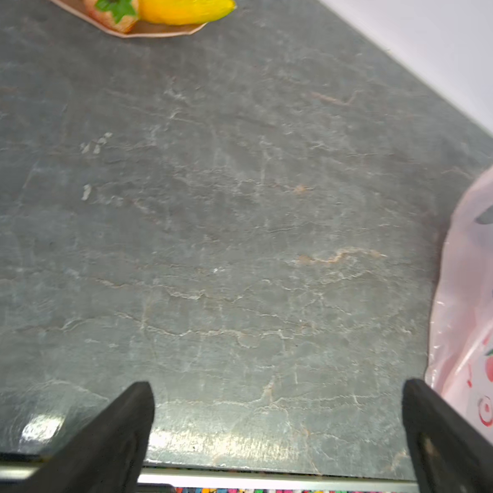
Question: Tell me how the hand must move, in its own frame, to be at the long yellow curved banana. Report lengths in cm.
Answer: left by 12 centimetres, up by 16 centimetres and forward by 33 centimetres

